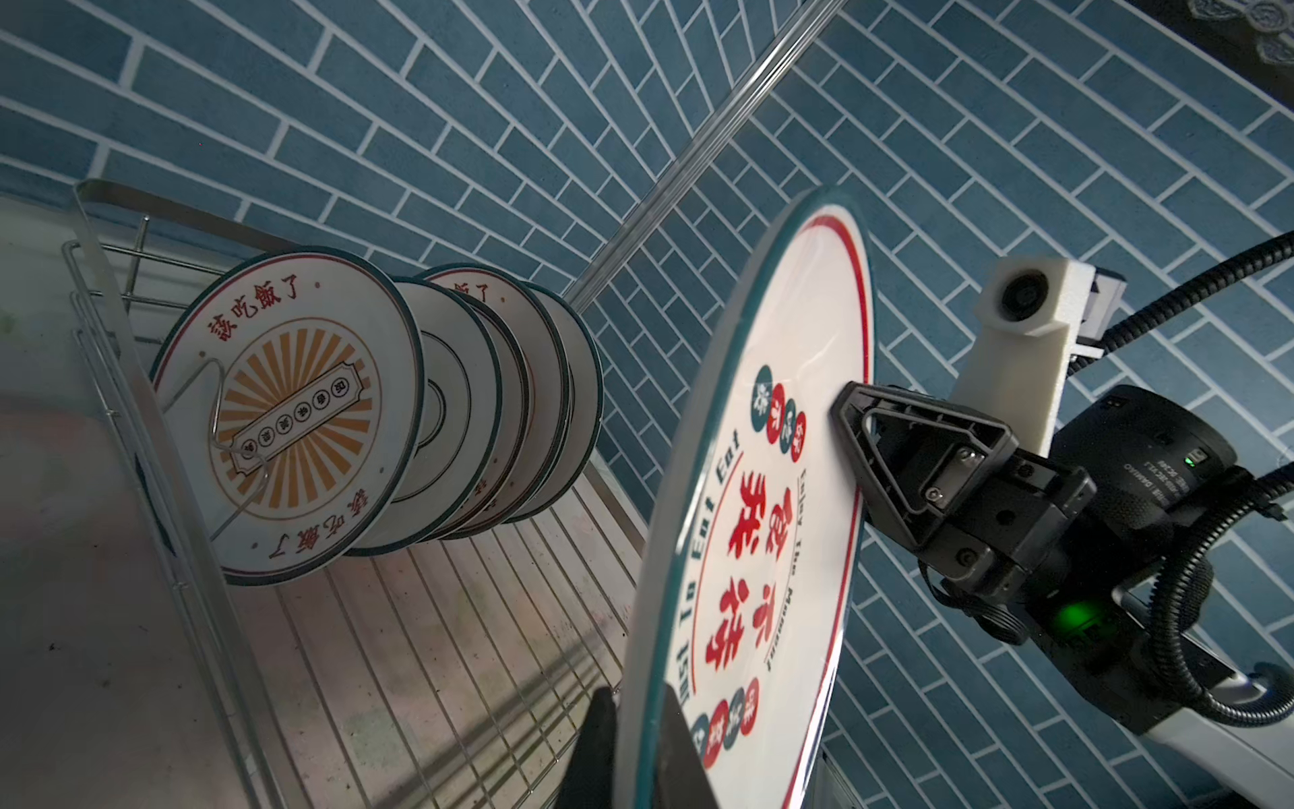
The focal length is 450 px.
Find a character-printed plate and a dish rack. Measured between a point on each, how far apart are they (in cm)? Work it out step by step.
Character-printed plate: at (460, 363), depth ≈ 31.5 cm
Dish rack: at (402, 678), depth ≈ 31.0 cm
Difference in the image plane ≈ 20.4 cm
Depth difference = 31.5 - 31.0 = 0.5 cm
Straight-line distance = √(difference in the image plane² + depth difference²) = √(20.4² + 0.5²) = 20.4 cm
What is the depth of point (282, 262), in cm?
27.1
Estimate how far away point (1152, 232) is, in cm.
51.7
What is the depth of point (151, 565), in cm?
25.2
